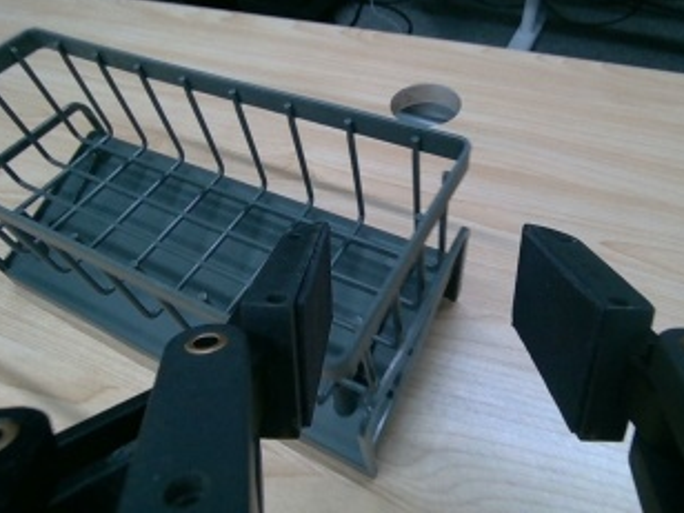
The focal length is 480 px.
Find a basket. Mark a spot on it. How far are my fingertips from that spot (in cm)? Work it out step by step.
Where the fingertips would meet: pixel (423, 274), depth ≈ 11.2 cm
Basket: pixel (123, 172), depth ≈ 28.6 cm
Forward = object depth − fingertip depth = 28.6 − 11.2 = 17.4 cm
Right of the fingertips ≈ -16.5 cm
Down from the fingertips ≈ -5.1 cm
Distance = √(forward² + right² + down²) = √(17.4² + (-16.5)² + (-5.1)²) = 24.5 cm
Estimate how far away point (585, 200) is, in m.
0.276
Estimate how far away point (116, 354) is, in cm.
23.8
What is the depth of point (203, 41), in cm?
41.9
